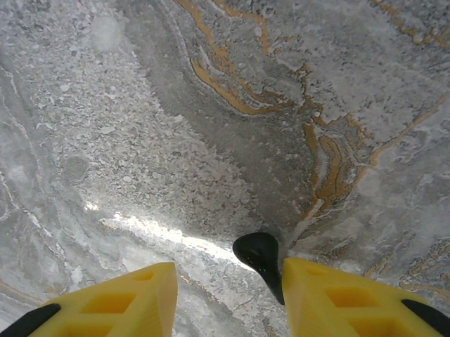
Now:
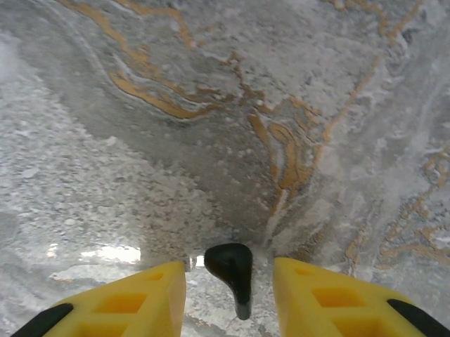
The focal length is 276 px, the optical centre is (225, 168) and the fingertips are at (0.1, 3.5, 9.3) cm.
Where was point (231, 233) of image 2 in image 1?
[260, 226]
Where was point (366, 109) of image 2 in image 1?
[420, 143]
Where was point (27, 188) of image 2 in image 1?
[101, 142]
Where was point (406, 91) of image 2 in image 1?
out of view
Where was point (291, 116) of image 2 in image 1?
[343, 133]
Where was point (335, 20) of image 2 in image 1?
[410, 53]
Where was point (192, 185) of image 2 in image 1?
[237, 174]
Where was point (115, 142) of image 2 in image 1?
[181, 121]
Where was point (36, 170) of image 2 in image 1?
[112, 129]
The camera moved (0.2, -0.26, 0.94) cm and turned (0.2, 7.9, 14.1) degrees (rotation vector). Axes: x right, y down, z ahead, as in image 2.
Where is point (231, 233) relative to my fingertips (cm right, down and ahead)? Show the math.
In image 1: (260, 226)
Lens distortion: small
Without the rotation = (260, 226) rotated by (-0.2, -7.9, -14.1) degrees = (235, 221)
Parallax in y = 221 − 233 = -12 px
Pixels from centre = 221 − 168 = 53 px
Depth = (focal length × move down − pixels from centre × move ahead) ÷ parallax = (276 × (-0.26) − 53 × 0.94) ÷ (-12) = (-71.76 − 49.82) ÷ (-12) = -121.58 ÷ (-12) = 10.1 cm
Right of the camera = (x − centre x) × depth ÷ focal length = (231 − 225) × 10.1 ÷ 276 = 0.2 cm
Down from the camera = (y − centre y) × depth ÷ focal length = (233 − 168) × 10.1 ÷ 276 = 2.4 cm
From the fingertips = (right, down, depth) − fingertips = (0.2, 2.4, 10.1) − (0.1, 3.5, 9.3) = (0.1, -1.1, 0.8) cm
Between the fingers? maybe
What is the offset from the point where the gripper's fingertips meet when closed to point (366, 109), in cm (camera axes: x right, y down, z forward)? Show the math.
In image 1: (420, 143)
Lens distortion: small
Without the rotation = (420, 143) rotated by (-0.2, -7.9, -14.1) degrees = (357, 107)
Parallax in x = 357 − 366 = -9 px, too small to triangulate
Depth by eye ≈ 8.6 cm
Right of the camera = (x − centre x) × depth ÷ focal length = (366 − 225) × 8.6 ÷ 276 = 4.4 cm
Down from the camera = (y − centre y) × depth ÷ focal length = (109 − 168) × 8.6 ÷ 276 = -1.8 cm
From the fingertips = (right, down, depth) − fingertips = (4.4, -1.8, 8.6) − (0.1, 3.5, 9.3) = (4.3, -5.3, -0.7) cm
Between the fingers? no
